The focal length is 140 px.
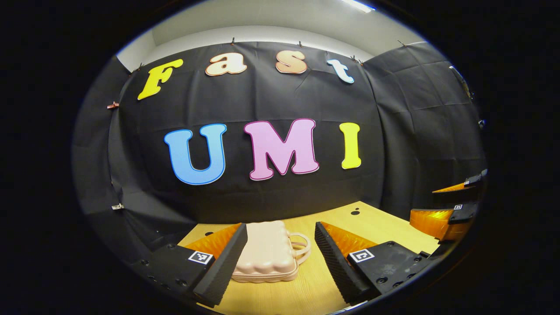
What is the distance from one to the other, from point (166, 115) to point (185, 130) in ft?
0.60

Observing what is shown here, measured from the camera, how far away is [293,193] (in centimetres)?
72.5

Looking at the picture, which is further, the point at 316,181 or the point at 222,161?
the point at 316,181

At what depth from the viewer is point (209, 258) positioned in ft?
0.20

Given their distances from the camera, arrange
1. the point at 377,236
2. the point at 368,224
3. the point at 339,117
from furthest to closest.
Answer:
the point at 339,117 → the point at 368,224 → the point at 377,236

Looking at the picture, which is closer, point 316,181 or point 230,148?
point 230,148

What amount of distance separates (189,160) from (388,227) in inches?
41.16

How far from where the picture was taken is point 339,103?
0.72 meters

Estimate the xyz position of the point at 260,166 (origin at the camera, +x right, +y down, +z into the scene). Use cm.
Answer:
(-8.9, 2.7, 66.7)

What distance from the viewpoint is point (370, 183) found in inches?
31.48

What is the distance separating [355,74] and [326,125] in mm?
590

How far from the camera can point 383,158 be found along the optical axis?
798 millimetres

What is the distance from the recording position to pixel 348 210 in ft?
2.43

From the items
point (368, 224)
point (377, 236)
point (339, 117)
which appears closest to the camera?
point (377, 236)

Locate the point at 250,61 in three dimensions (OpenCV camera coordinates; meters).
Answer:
(-0.162, -0.637, 0.592)

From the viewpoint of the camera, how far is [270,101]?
2.113 feet

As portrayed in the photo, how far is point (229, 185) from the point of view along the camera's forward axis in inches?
26.08

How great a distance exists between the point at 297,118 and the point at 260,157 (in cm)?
29.1

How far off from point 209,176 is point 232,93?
0.48 m

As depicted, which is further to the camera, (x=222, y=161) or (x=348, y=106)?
(x=348, y=106)

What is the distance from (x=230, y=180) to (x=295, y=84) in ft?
2.22

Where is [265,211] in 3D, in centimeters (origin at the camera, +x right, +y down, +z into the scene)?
(-7.4, 31.9, 72.5)

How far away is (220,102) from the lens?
1.958 ft
